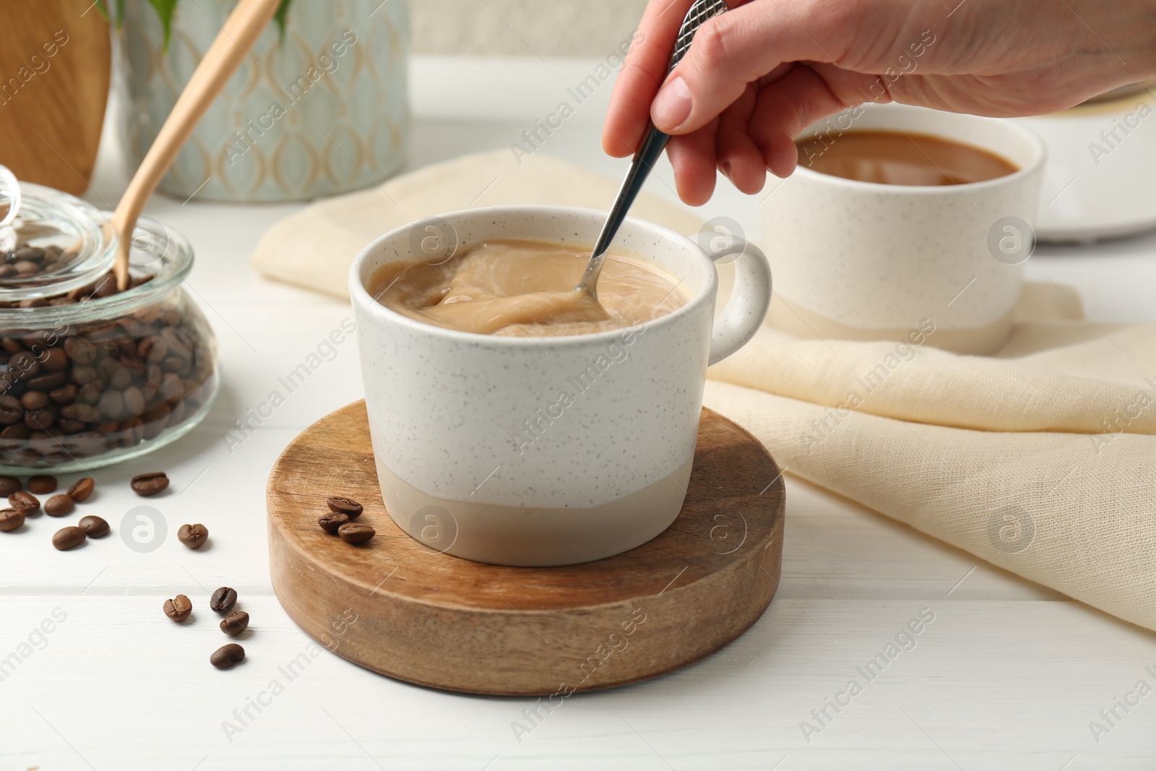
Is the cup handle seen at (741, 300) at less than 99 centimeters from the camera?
Yes.
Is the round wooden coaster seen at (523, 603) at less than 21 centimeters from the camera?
No.
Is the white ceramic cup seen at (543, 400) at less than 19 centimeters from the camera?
No.
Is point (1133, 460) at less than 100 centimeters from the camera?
Yes.
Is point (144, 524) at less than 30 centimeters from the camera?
No.
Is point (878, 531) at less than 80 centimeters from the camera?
Yes.
